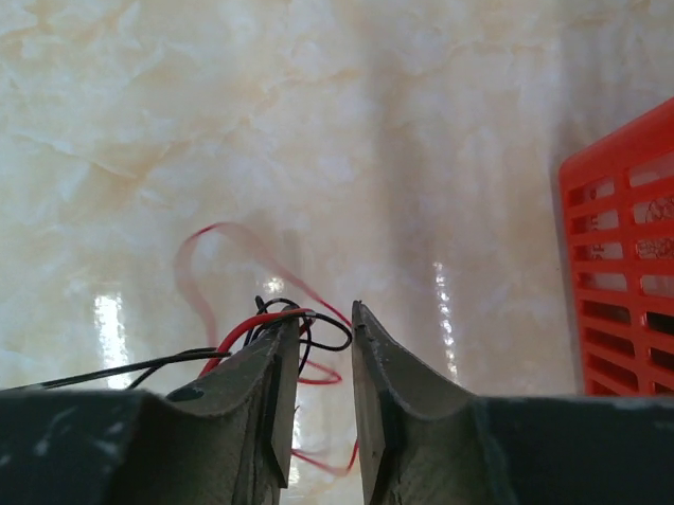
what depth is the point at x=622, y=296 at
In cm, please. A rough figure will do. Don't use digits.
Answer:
Eighteen centimetres
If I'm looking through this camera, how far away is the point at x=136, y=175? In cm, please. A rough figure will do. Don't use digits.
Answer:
Twenty-three centimetres
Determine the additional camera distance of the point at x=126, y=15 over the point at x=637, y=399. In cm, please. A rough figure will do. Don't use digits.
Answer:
Nineteen centimetres
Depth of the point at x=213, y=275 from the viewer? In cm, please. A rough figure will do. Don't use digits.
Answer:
Twenty-three centimetres
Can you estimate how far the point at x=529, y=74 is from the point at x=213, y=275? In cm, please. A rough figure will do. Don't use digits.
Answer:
Twenty-one centimetres
